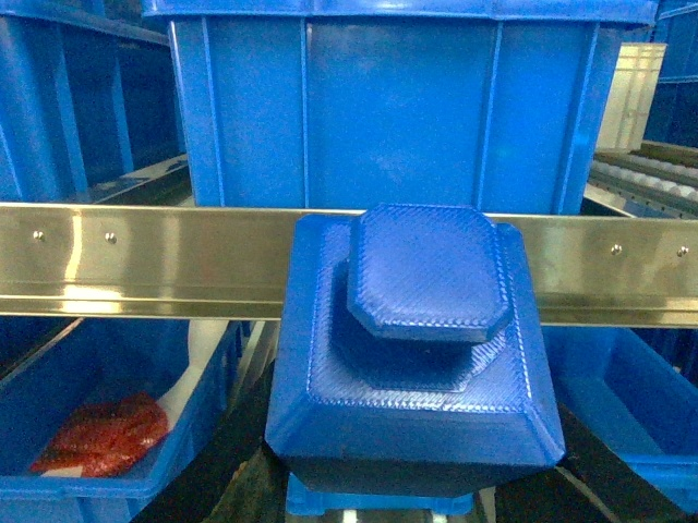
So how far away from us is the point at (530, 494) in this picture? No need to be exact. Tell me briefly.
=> Its depth is about 7 cm.
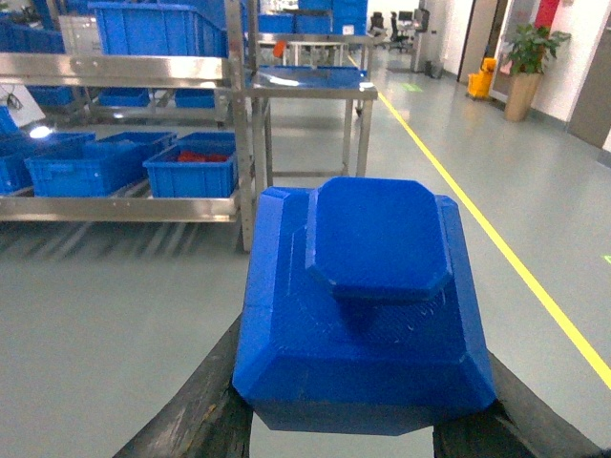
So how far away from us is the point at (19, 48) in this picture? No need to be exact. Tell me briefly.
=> Its depth is about 174 cm.
